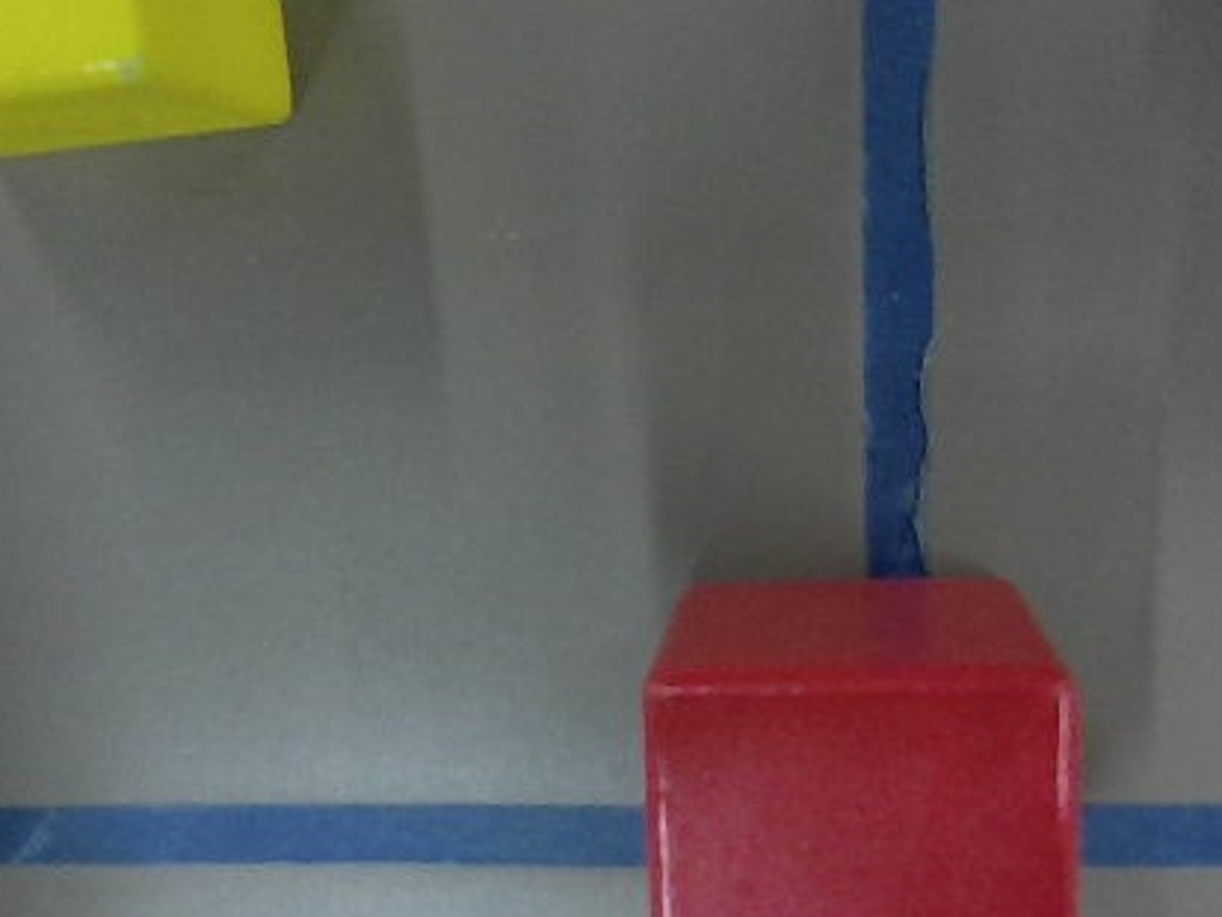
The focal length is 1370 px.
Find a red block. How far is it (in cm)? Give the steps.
Location: (859, 743)
Endpoints: (649, 826), (1078, 826)
Apparent size = 1078 − 649 = 429 px
Real size ≈ 4.8 cm
Depth = focal length × real size ÷ apparent size = 1370 × 4.8 ÷ 429 = 15.3 cm
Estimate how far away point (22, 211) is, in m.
0.204
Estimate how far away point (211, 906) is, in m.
0.220
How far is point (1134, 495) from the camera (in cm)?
19.5
